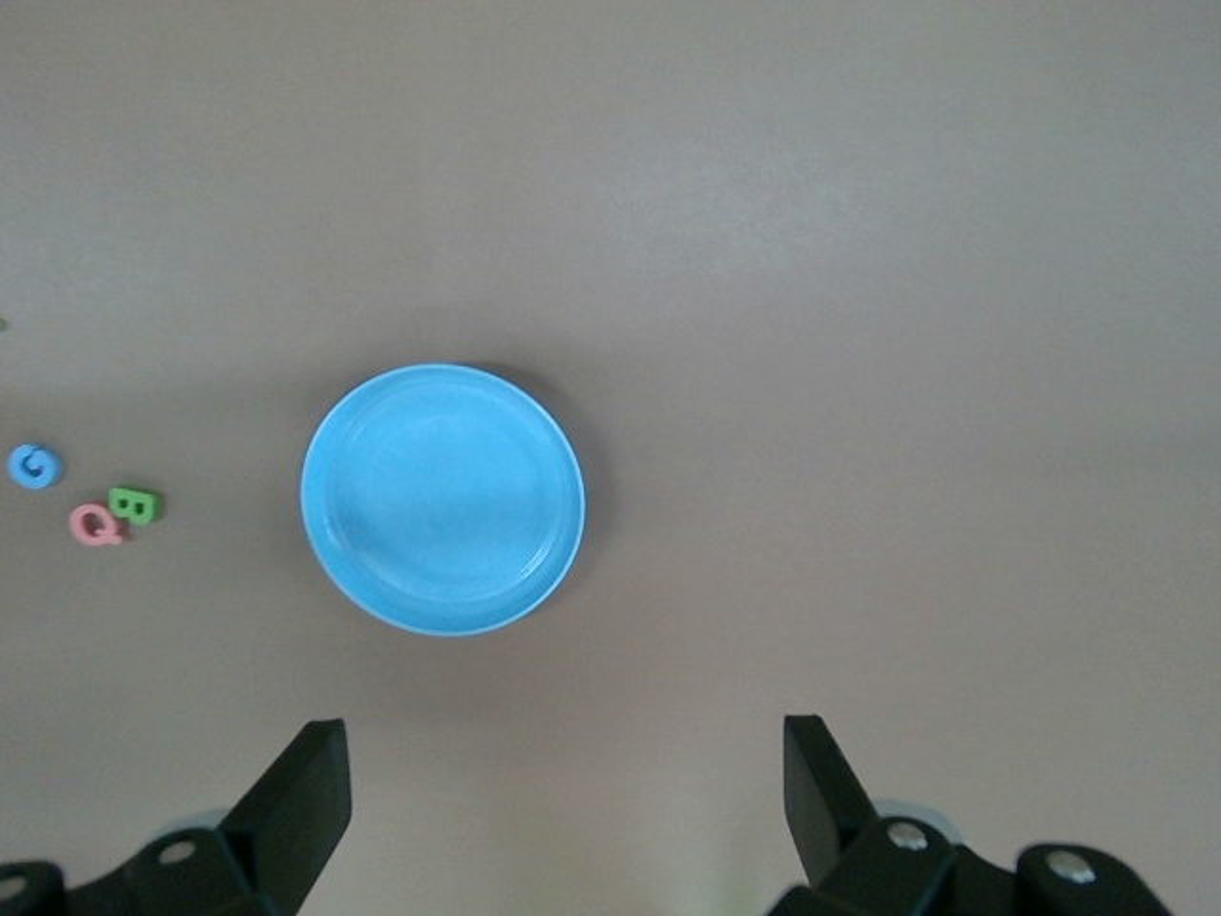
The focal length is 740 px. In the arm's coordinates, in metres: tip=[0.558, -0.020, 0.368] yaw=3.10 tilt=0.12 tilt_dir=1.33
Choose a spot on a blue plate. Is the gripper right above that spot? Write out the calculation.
Blue plate: pixel (443, 491)
Where the gripper would land: (606, 425)
Gap right in the picture ≈ -0.118 m
Gap up in the picture ≈ -0.046 m
Picture right, in the arm's axes = (cos(yaw), sin(yaw)) = (cos(3.10), sin(3.10)) = (-0.999, 0.042)
Picture up, in the arm's axes = (-sin(yaw), cos(yaw)) = (-0.042, -0.999)
Move = gap right * picture right + gap up * picture up = -0.118 * (-0.999, 0.042) + (-0.046) * (-0.042, -0.999) = (0.120, 0.041) m
Target = tip + move = (0.558, -0.020) + (0.120, 0.041) = (0.678, 0.021) m
Distance to move = sqrt(0.120^2 + 0.041^2) = 0.127 m
Lined up (within 0.02 m)? 0.127 >= 0.02, so no
